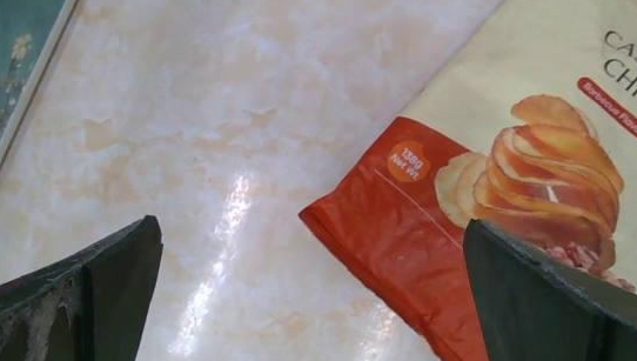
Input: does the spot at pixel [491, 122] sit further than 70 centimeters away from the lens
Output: no
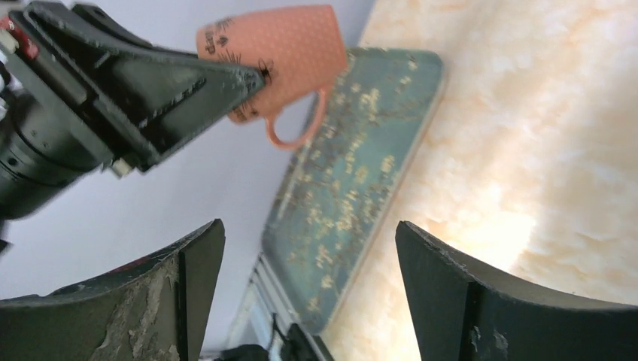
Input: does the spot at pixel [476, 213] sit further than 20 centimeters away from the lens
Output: yes
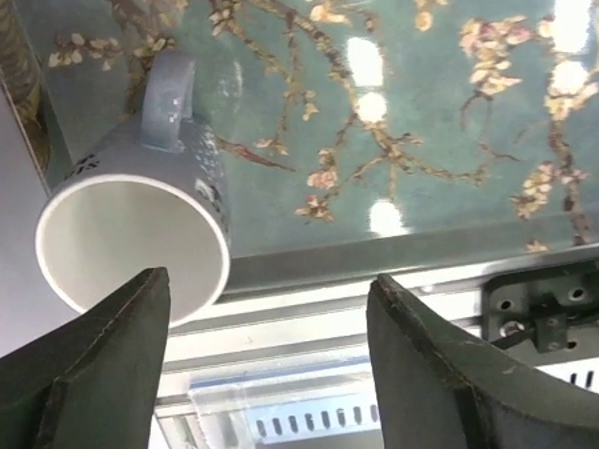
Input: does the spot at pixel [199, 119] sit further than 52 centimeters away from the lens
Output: no
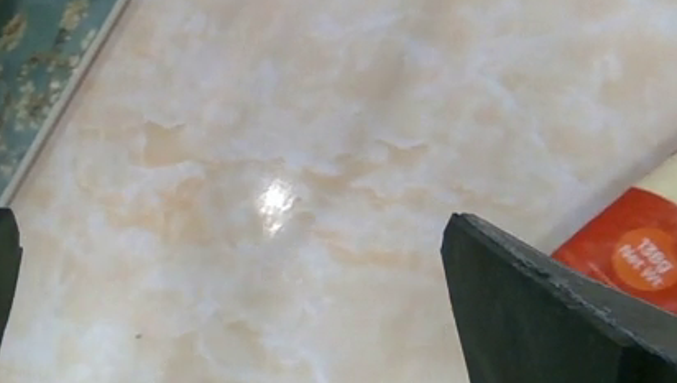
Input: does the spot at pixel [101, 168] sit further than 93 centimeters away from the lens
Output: no
